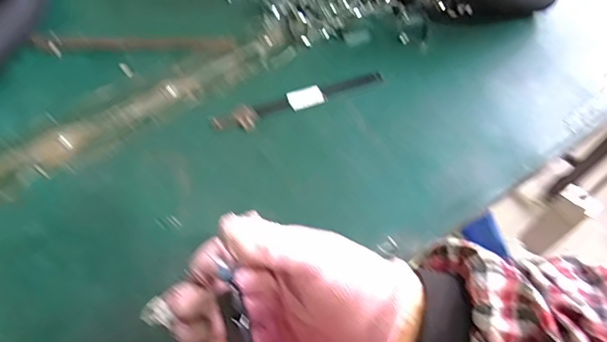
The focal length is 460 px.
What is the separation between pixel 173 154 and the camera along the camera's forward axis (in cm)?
42.5

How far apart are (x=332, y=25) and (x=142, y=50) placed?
20.4cm

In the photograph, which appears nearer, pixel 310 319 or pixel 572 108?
pixel 310 319

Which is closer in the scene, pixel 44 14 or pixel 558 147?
pixel 558 147

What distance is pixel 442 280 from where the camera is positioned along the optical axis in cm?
30.7

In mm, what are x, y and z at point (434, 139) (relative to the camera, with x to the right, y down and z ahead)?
(124, -30, 438)

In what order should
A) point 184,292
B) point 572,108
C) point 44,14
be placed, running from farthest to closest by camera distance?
point 44,14 > point 572,108 > point 184,292

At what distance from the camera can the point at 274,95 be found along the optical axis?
1.502 ft

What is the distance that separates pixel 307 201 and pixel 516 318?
0.193 metres

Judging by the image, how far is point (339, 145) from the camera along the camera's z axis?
43.9 cm

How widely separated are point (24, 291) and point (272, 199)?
8.28 inches

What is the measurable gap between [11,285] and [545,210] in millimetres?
1197

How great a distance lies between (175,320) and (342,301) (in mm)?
102

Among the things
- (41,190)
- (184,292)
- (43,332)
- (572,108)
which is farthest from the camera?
(572,108)

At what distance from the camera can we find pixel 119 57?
1.581 feet

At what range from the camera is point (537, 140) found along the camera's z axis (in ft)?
1.460

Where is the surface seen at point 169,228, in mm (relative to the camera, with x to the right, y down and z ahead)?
(-113, 48, 392)

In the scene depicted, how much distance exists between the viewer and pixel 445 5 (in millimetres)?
519

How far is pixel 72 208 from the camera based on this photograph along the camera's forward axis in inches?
15.75

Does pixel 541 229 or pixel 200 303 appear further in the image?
pixel 541 229

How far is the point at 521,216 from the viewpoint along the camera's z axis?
1204 mm

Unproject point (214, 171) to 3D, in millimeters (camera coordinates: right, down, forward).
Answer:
(-81, 0, 421)

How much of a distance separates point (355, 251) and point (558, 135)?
0.889 ft
